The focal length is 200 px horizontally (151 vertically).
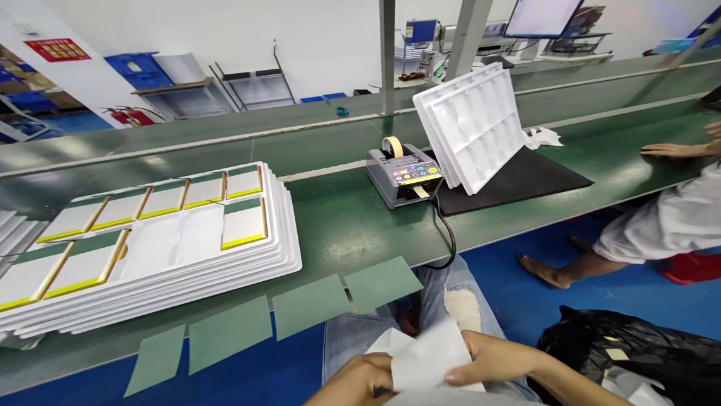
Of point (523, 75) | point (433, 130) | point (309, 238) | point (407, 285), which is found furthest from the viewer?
point (523, 75)

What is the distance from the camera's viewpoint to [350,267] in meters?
0.387

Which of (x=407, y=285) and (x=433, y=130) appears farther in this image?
(x=433, y=130)

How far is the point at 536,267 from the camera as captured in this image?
3.431ft

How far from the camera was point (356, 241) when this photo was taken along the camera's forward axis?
16.97 inches

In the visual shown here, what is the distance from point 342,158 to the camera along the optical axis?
0.673 meters

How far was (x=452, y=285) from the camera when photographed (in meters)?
0.471

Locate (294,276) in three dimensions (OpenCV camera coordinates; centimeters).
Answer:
(-12.6, 18.7, 39.3)

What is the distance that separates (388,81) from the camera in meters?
0.802

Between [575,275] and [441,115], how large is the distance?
1323mm

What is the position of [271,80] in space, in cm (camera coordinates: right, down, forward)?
(-123.1, -224.7, 271.6)

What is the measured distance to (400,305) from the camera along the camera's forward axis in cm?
60.3

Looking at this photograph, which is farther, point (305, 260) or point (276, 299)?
point (305, 260)

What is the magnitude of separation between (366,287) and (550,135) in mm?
921

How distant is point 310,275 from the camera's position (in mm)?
389

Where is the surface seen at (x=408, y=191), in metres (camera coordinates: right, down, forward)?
(0.101, -0.033, 0.408)

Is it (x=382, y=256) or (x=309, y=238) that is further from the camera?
(x=309, y=238)

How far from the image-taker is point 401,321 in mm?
582

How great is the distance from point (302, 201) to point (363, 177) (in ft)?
0.645

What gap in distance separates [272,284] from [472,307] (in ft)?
1.393

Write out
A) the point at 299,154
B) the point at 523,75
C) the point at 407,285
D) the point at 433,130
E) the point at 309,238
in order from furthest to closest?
the point at 523,75, the point at 299,154, the point at 309,238, the point at 433,130, the point at 407,285

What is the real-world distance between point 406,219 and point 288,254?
269 mm

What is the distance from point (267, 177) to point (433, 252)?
0.415m
